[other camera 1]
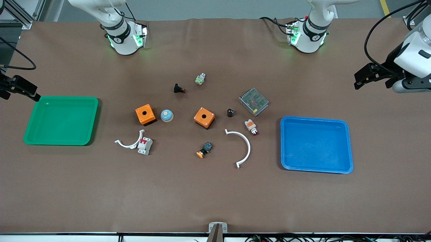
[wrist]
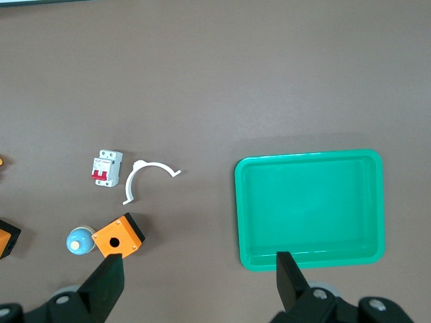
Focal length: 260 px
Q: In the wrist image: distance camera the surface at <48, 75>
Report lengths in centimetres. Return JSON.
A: {"estimate_cm": 59.7}
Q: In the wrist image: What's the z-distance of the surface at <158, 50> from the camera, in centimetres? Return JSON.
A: {"estimate_cm": 59.2}
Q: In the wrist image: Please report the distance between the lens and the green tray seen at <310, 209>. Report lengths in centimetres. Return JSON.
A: {"estimate_cm": 61.4}
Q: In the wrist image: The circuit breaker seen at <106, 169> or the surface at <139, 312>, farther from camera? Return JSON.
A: {"estimate": "surface at <139, 312>"}
